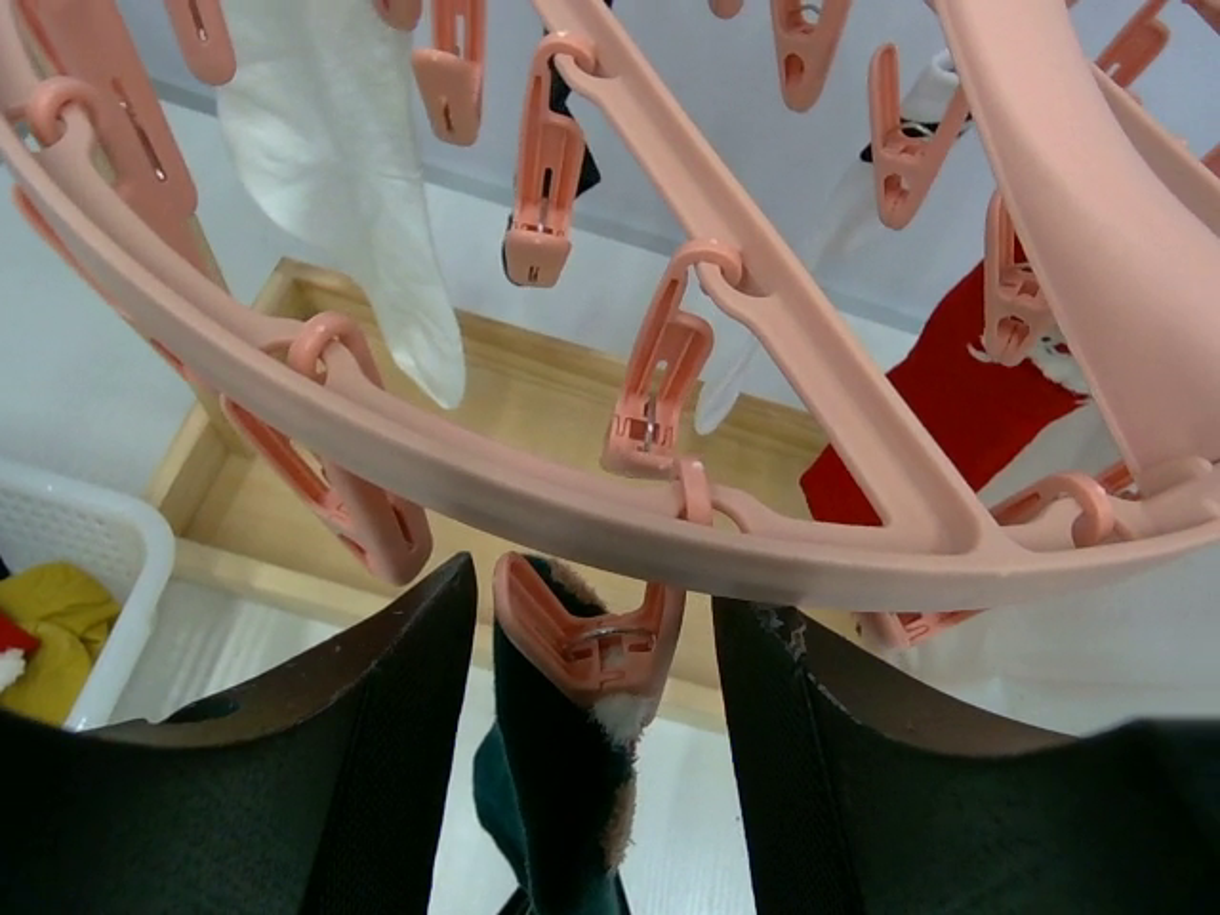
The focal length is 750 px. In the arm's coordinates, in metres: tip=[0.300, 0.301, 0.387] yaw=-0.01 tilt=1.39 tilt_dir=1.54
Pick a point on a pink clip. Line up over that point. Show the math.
Pink clip: at (582, 639)
Where the gripper would land: (510, 780)
Offset right in the image ≈ -0.002 m
Offset up in the image ≈ -0.016 m, after correcting for the viewing angle (in raw pixels, the point is above the landing spot)
Image right, in the arm's axes = (cos(yaw), sin(yaw)) = (cos(-0.01), sin(-0.01)) = (1.000, -0.010)
Image up, in the arm's axes = (-sin(yaw), cos(yaw)) = (0.010, 1.000)
Move = offset right × image right + offset up × image up = -0.002 × (1.000, -0.010) + (-0.016) × (0.010, 1.000) = (-0.002, -0.016) m
Goal = tip + move = (0.300, 0.301) + (-0.002, -0.016) = (0.298, 0.285) m
Length of the move = √((-0.002)² + (-0.016)²) = 0.016 m
Already lined up (within 0.02 m)? 0.016 < 0.02, so yes
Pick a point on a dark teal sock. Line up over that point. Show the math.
Dark teal sock: at (553, 801)
Where the gripper would land: (510, 780)
Offset right in the image ≈ -0.004 m
Offset up in the image ≈ -0.041 m
Image right, in the arm's axes = (cos(yaw), sin(yaw)) = (cos(-0.01), sin(-0.01)) = (1.000, -0.010)
Image up, in the arm's axes = (-sin(yaw), cos(yaw)) = (0.010, 1.000)
Move = offset right × image right + offset up × image up = -0.004 × (1.000, -0.010) + (-0.041) × (0.010, 1.000) = (-0.004, -0.041) m
Goal = tip + move = (0.300, 0.301) + (-0.004, -0.041) = (0.296, 0.260) m
Length of the move = √((-0.004)² + (-0.041)²) = 0.041 m
Already lined up (within 0.02 m)? 0.041 ≥ 0.02, so no
